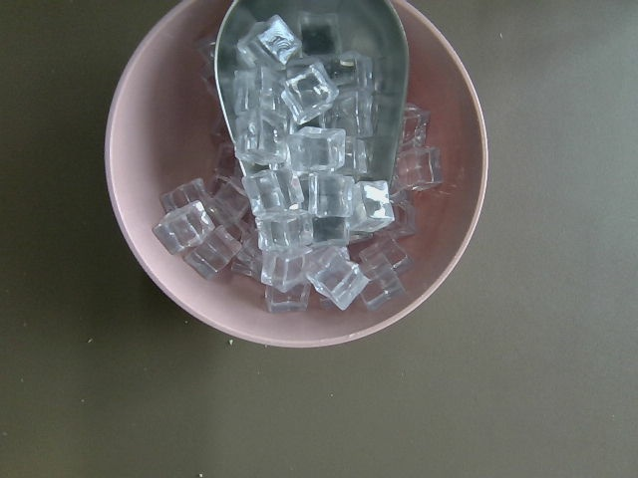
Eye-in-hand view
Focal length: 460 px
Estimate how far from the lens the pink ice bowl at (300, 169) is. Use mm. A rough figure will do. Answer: 247mm
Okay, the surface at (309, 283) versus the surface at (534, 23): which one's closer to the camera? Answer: the surface at (309, 283)
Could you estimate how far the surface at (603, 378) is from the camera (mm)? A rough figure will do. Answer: 361mm
